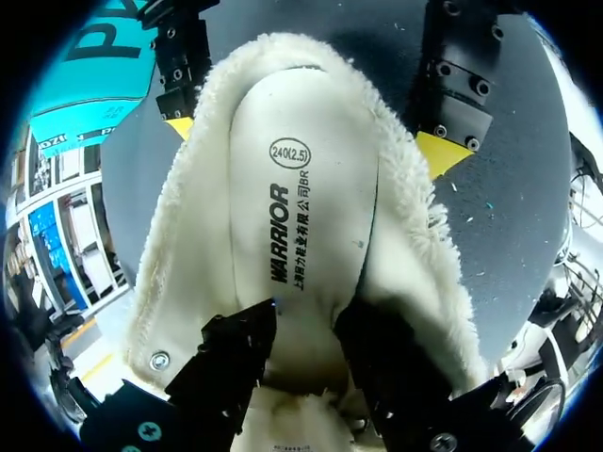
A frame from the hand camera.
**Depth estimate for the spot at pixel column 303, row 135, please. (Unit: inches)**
Roughly 2.6 in.

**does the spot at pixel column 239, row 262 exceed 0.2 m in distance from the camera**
No.

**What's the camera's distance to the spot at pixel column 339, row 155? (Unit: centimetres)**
Roughly 6.6 cm.

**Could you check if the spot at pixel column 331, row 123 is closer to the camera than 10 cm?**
Yes.

